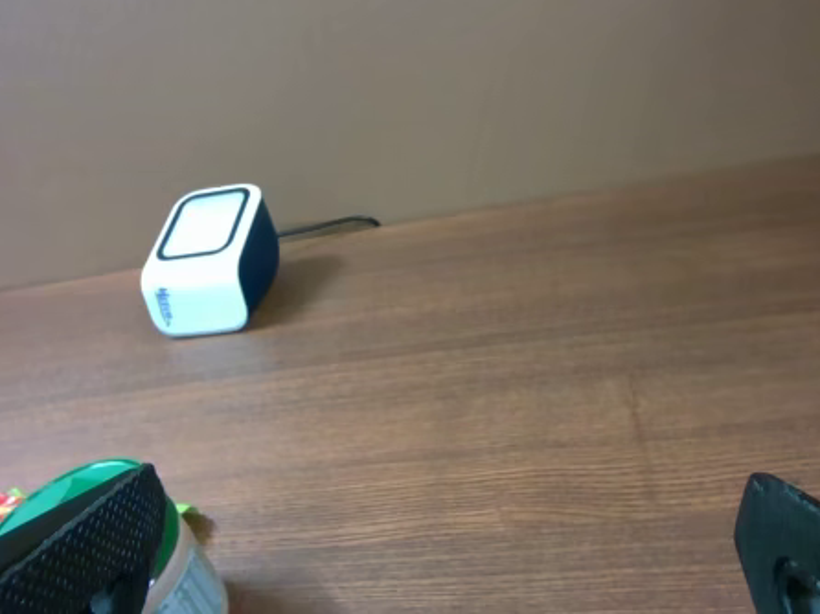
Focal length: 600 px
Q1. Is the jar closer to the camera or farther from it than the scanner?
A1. Closer

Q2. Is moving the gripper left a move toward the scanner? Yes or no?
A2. Yes

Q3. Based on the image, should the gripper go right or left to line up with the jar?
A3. Left

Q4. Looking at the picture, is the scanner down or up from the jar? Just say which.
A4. Up

